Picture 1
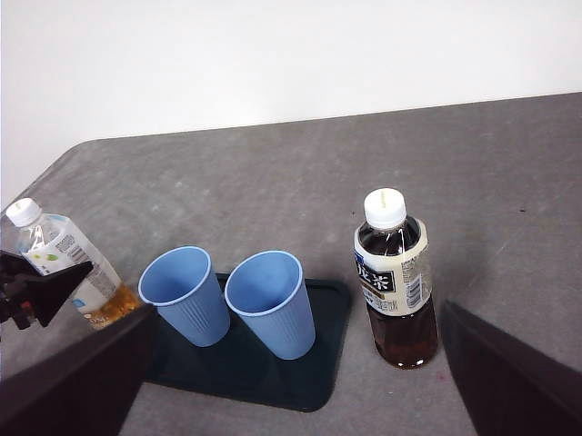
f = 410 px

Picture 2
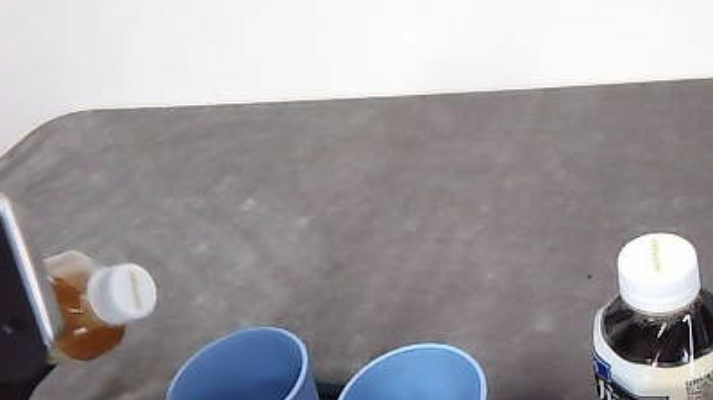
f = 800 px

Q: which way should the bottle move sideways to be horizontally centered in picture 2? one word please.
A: left
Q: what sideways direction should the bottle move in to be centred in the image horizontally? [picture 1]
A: left
